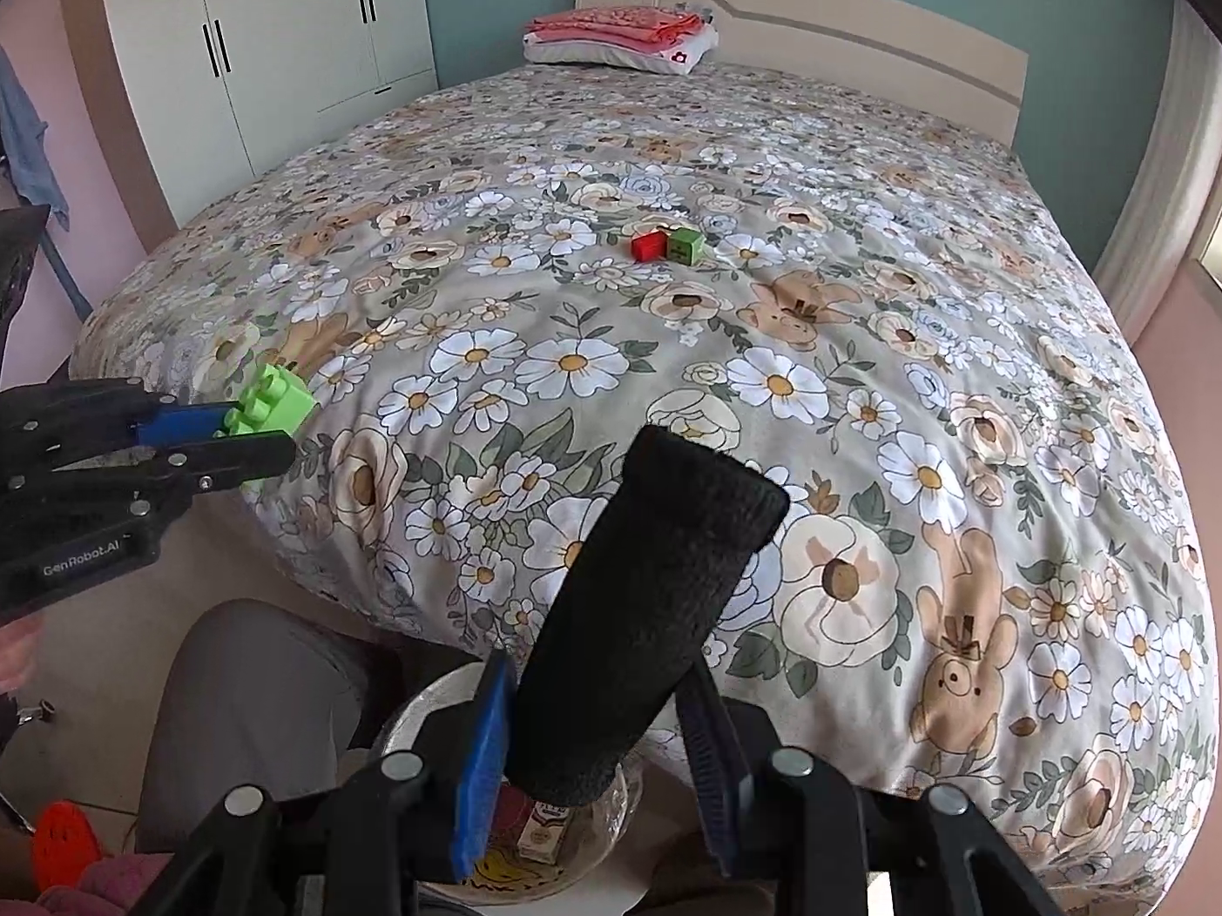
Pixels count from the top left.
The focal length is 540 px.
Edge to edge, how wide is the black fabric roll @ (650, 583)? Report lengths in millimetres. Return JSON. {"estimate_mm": 30}
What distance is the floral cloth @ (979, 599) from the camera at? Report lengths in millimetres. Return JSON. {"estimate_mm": 293}
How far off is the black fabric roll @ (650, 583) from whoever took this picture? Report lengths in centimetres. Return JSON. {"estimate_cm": 9.8}
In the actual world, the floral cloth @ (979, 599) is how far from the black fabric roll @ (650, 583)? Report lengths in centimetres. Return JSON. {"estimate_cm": 32.2}
